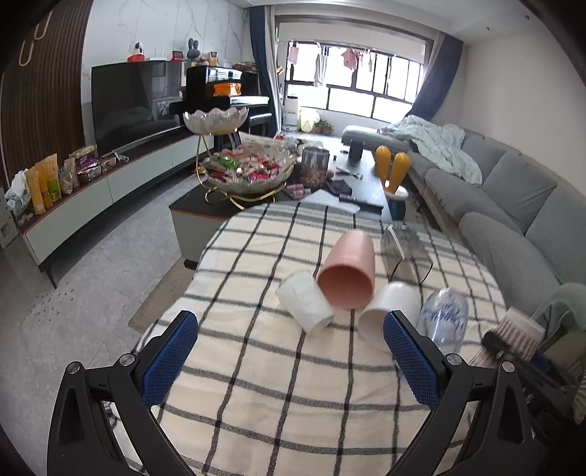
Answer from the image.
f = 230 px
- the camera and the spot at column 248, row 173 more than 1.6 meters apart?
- no
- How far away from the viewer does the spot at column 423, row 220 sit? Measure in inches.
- 60.9 inches
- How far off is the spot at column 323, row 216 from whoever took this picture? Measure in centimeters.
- 46.4 centimeters
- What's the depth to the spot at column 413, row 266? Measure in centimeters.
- 33.8 centimeters
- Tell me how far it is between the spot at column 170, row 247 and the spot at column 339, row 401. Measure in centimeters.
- 115.7 centimeters
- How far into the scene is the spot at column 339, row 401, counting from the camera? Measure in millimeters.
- 189 millimeters
